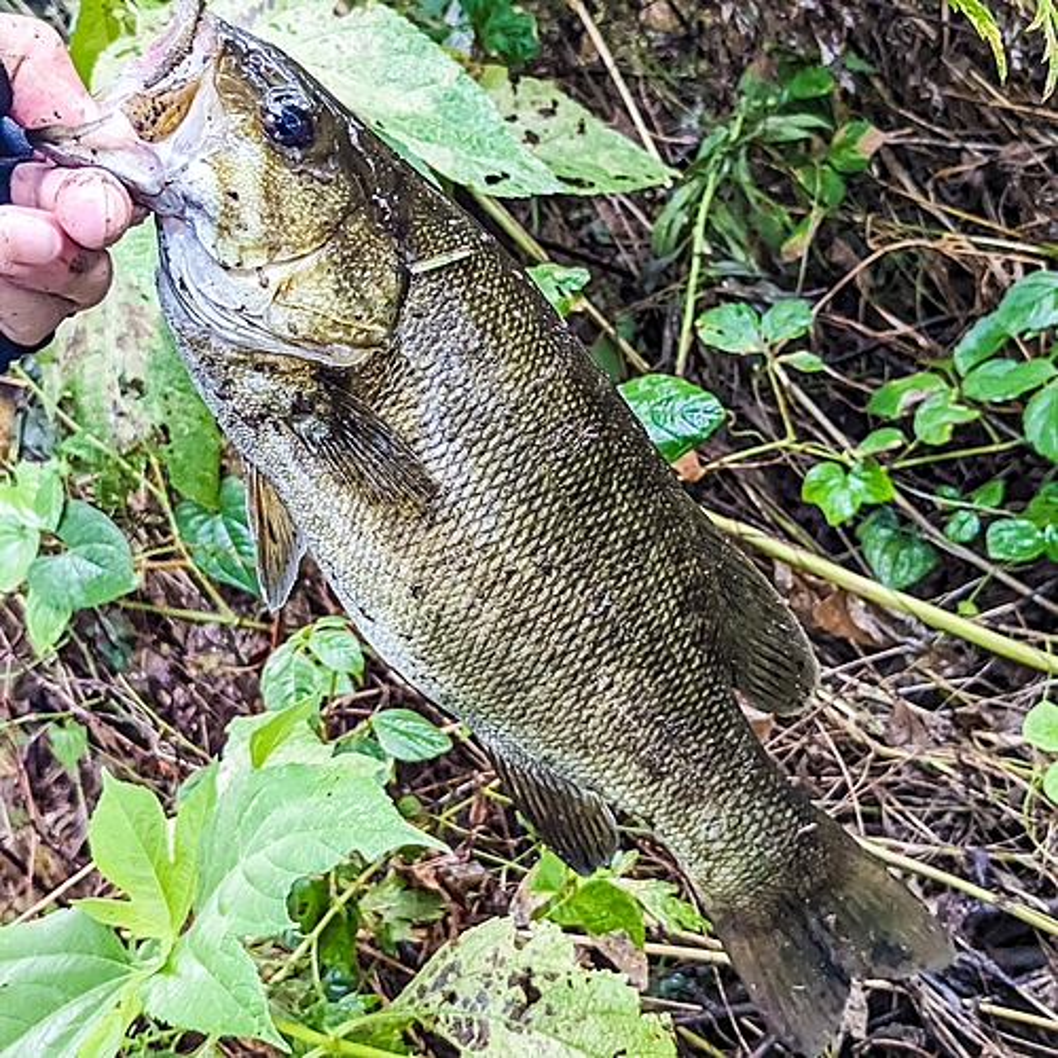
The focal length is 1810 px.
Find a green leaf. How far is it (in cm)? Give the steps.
Position in the image: (570, 138)
Opposite edges: (479, 79), (648, 187)
Size in the image = √((648 − 479)² + (187 − 79)²) = 201 px
Actual size ≈ 7.0 cm
Depth = focal length × actual size / size in the image = 1810 × 7.0 / 201 = 63.0 cm
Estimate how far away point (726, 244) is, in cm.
80.1
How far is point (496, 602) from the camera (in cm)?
52.8
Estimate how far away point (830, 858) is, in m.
0.59
